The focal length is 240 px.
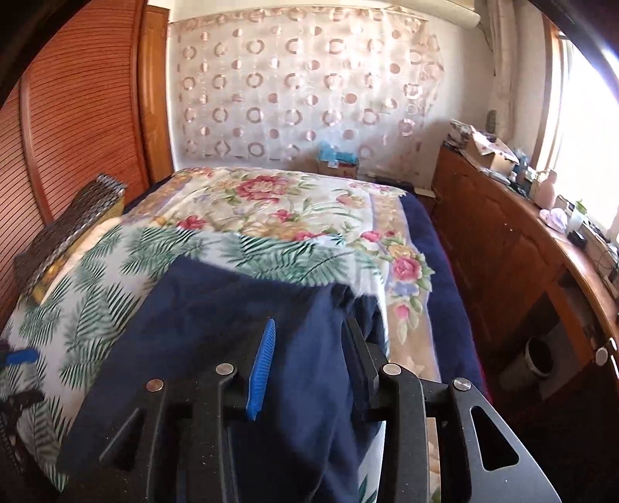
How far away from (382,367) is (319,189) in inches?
45.85

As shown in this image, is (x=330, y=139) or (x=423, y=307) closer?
(x=423, y=307)

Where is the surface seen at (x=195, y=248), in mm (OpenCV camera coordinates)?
(-169, -23, 329)

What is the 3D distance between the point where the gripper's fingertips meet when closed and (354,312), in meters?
0.105

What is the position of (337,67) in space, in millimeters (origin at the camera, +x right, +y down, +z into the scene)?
(215, -1474, 1343)

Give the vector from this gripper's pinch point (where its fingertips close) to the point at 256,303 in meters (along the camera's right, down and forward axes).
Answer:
(-0.054, 0.003, 0.106)

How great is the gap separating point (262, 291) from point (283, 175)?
3.741ft

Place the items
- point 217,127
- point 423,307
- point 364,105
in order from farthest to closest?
point 217,127
point 364,105
point 423,307

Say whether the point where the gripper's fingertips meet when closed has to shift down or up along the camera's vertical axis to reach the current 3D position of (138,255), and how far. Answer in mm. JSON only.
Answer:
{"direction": "up", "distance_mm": 50}

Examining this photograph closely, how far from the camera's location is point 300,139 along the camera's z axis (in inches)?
69.58

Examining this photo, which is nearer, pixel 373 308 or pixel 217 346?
pixel 217 346

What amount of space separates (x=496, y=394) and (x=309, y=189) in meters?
1.396

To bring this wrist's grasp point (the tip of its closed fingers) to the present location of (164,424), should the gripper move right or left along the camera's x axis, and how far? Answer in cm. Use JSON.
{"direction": "left", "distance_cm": 4.4}

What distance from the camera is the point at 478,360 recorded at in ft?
1.560

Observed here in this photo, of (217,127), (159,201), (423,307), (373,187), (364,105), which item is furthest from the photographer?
(217,127)

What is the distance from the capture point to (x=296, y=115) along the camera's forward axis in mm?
1636

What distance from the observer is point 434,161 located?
1690 millimetres

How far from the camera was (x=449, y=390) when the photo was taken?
6.5 centimetres

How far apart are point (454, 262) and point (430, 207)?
59.5 cm

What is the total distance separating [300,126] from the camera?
66.81 inches

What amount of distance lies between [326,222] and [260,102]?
4.556ft

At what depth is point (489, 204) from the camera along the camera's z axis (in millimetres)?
1028

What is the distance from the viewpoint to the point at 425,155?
1675mm

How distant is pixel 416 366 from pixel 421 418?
0.505 m

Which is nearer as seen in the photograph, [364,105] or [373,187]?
[373,187]

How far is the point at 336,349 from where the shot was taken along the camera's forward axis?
191 mm

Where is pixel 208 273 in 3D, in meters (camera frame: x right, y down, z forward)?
(-0.121, 0.011, 0.272)
